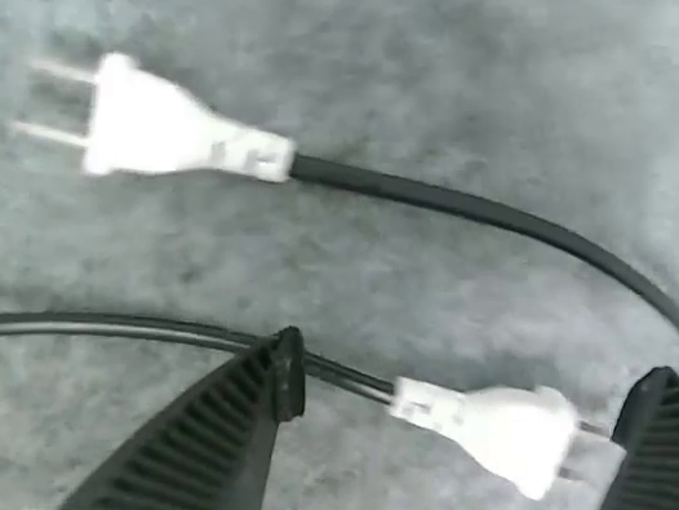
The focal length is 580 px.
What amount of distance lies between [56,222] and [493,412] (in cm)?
10.6

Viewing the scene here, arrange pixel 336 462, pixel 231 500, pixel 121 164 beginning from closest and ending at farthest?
pixel 231 500 < pixel 121 164 < pixel 336 462

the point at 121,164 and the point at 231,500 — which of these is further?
the point at 121,164

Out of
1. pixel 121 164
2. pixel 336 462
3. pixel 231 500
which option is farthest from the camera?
pixel 336 462

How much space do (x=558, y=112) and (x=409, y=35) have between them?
37 millimetres

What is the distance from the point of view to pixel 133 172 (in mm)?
129

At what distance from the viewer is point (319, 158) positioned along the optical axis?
129 millimetres

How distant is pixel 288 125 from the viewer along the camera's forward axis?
12.8 cm

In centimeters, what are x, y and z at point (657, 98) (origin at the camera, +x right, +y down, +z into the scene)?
(7.1, -3.5, 12.9)

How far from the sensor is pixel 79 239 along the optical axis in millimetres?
130

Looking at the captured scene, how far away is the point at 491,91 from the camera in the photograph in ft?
0.418

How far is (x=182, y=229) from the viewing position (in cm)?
13.1

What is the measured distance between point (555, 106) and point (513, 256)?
0.035 metres

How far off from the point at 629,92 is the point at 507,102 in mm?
27

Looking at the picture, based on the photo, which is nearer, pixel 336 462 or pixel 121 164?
pixel 121 164

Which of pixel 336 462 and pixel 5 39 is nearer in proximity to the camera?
pixel 5 39

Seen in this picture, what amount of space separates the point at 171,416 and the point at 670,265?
0.117 metres

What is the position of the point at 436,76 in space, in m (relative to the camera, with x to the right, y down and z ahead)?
(0.021, -0.039, 0.126)

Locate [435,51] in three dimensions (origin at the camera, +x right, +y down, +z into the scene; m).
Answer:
(0.021, -0.044, 0.126)

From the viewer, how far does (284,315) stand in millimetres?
136

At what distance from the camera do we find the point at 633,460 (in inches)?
3.52

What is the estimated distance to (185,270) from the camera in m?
0.133

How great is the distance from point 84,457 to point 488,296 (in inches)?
4.07
